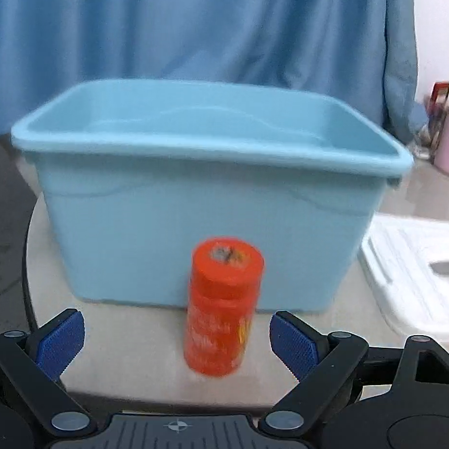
Q1. Does hugging the right side of the frame give more or less clearance from the light blue plastic tub seen at (147,167) than hugging the left side?
A1. More

Q2. On which side should I place a label so it sits over the light blue plastic tub seen at (147,167), right or left?
A2. Left

